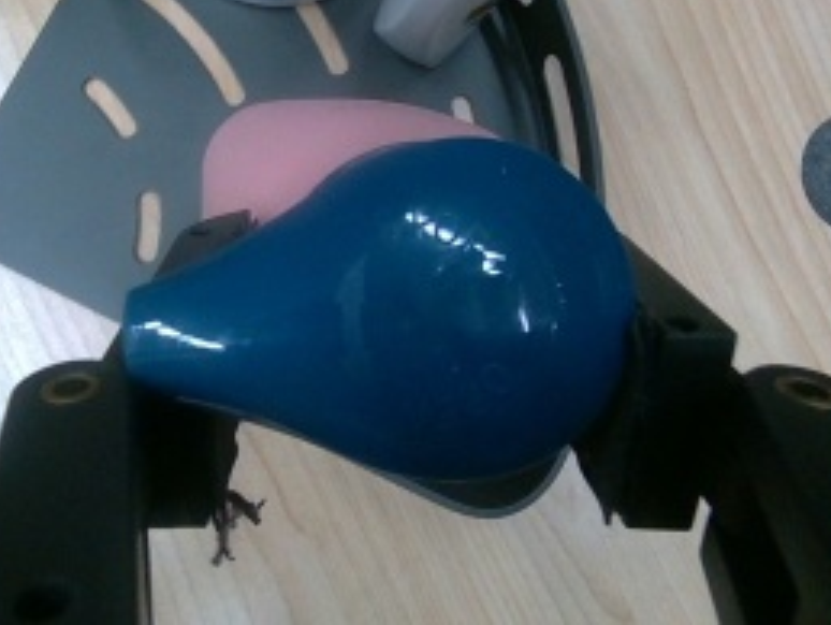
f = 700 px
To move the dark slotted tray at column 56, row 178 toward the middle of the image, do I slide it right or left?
right

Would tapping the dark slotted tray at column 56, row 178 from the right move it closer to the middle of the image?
no

